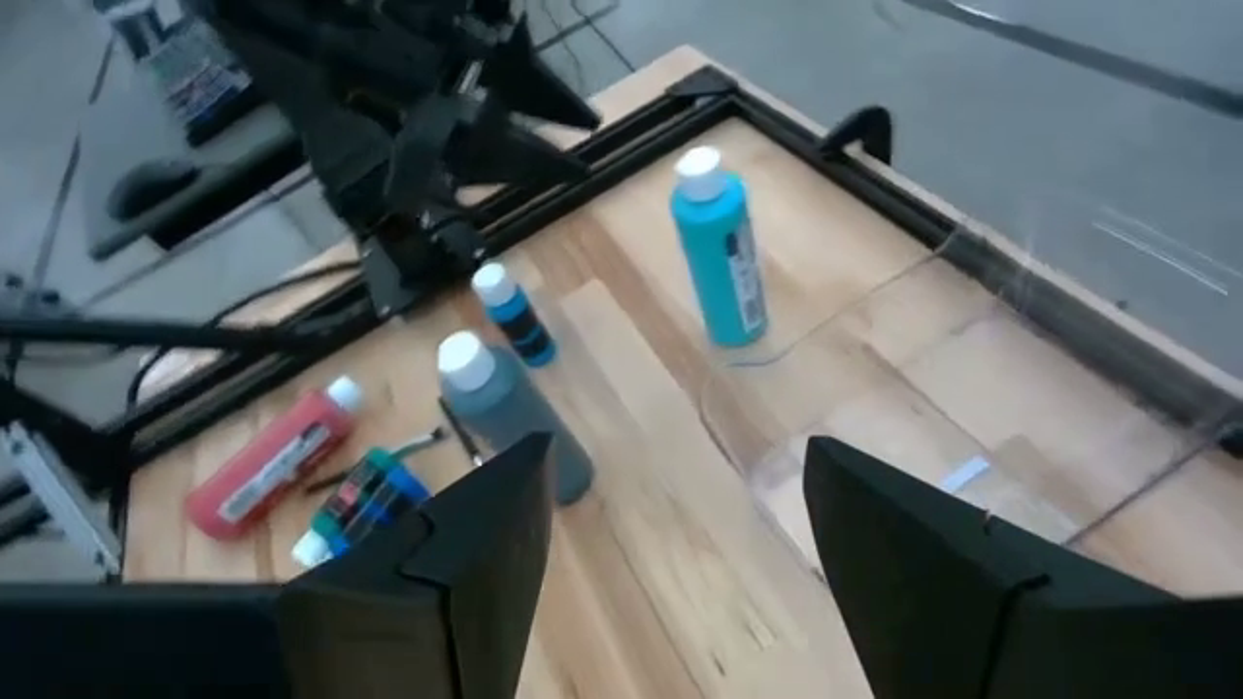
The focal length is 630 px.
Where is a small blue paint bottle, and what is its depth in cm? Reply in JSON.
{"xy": [507, 303], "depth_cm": 49.3}
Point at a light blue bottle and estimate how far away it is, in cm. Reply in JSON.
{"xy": [709, 193], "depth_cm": 39.5}
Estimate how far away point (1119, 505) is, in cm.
35.7
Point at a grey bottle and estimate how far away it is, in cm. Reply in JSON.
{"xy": [494, 399], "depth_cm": 36.0}
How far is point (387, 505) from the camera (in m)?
0.473
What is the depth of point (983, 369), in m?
0.429
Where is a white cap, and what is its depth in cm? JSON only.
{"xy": [463, 358], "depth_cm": 35.1}
